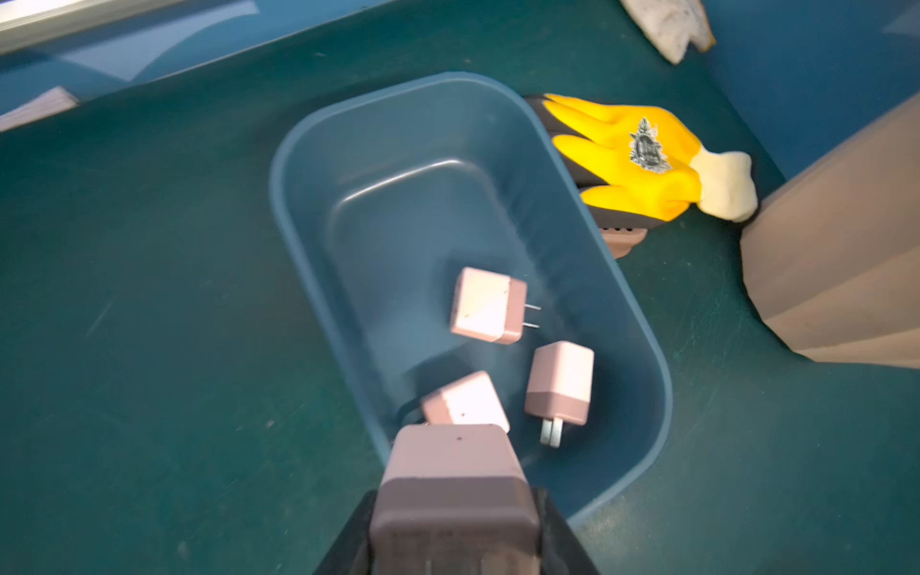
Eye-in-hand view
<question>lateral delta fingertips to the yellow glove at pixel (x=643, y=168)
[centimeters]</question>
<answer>Right: 14.1 centimeters.</answer>
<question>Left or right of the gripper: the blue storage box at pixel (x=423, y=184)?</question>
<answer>Left.</answer>
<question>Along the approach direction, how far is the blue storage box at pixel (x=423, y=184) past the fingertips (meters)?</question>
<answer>0.188 meters.</answer>
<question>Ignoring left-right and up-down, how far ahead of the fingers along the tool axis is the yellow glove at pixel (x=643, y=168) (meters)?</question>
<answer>0.194 meters.</answer>
